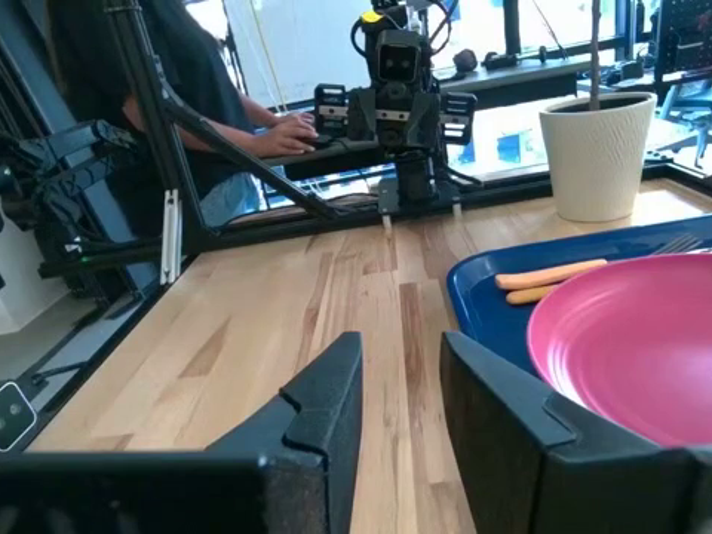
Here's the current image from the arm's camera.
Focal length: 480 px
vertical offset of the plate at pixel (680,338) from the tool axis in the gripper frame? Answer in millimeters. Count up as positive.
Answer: -117
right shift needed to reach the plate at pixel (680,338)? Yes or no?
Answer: Yes
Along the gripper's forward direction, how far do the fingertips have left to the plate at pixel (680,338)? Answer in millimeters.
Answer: 216
